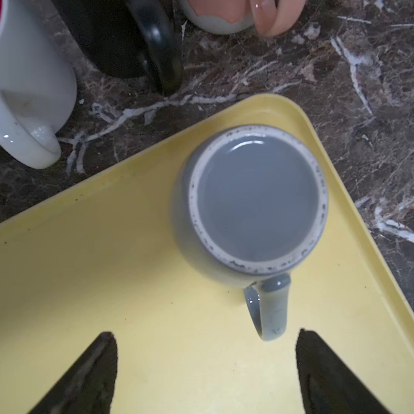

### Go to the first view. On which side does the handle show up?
Left

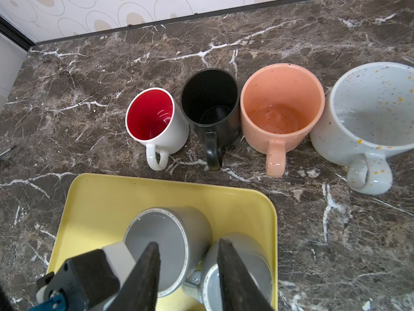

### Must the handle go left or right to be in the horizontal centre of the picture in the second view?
Left

